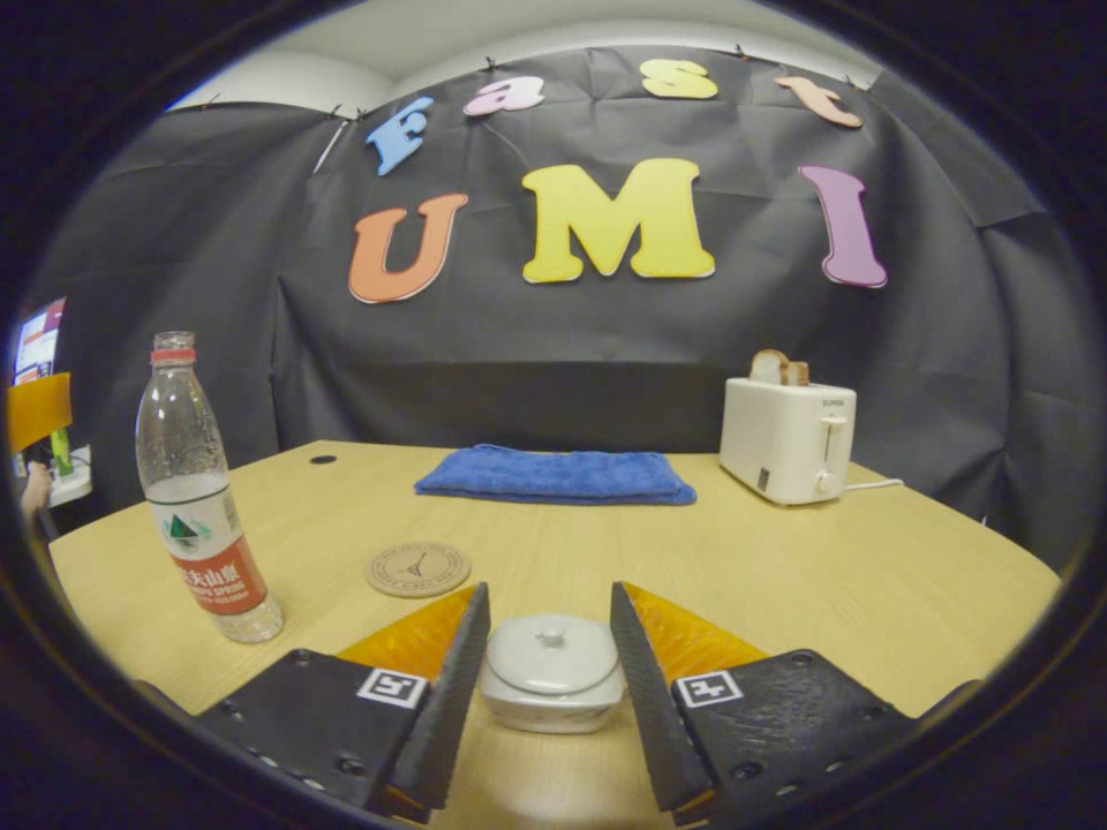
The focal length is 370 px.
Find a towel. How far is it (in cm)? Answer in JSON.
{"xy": [488, 470], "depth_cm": 53.5}
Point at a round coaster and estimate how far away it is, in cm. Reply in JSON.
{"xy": [416, 568], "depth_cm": 27.9}
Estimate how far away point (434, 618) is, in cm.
11.1
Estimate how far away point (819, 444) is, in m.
0.374
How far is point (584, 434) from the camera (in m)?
0.678
